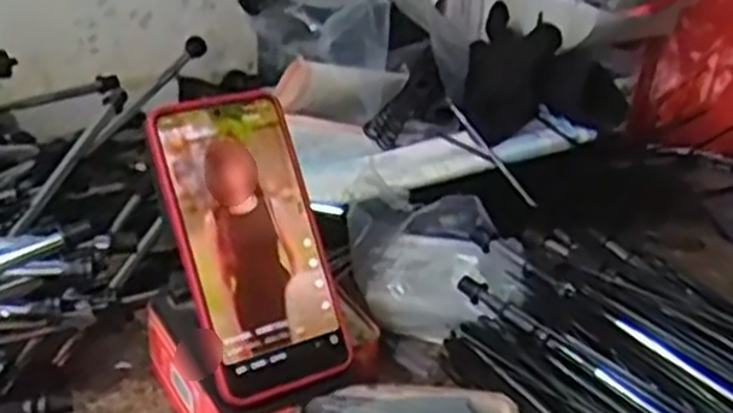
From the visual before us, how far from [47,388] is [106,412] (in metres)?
0.038

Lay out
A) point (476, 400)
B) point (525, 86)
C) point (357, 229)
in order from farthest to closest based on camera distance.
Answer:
point (525, 86) > point (357, 229) > point (476, 400)

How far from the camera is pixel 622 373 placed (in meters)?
0.512

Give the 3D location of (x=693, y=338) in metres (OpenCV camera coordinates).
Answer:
(0.199, 0.081, 0.514)

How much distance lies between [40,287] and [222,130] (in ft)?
0.439

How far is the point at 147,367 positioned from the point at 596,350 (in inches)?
11.30

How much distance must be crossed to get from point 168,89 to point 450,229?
0.327 meters

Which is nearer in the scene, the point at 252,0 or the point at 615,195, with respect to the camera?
the point at 615,195

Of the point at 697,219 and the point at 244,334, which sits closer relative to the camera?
the point at 244,334

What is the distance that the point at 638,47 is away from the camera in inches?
34.20

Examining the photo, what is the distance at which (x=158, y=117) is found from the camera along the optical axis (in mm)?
454

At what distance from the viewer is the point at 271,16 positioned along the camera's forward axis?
2.714 ft

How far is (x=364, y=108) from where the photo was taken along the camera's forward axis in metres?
0.757

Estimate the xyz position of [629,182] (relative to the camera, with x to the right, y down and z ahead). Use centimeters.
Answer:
(23.5, -2.1, 75.4)

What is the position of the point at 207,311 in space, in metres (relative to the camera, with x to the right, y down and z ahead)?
(-0.083, 0.055, 0.444)

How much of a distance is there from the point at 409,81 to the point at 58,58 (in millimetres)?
319

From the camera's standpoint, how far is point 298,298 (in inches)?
18.39

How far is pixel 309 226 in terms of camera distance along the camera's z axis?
0.476m

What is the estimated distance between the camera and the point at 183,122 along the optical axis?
0.462 meters

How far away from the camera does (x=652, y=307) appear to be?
532mm

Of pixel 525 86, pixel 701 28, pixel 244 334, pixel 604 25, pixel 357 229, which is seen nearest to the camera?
pixel 244 334

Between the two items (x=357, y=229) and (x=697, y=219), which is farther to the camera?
(x=697, y=219)

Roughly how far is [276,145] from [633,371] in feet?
0.836
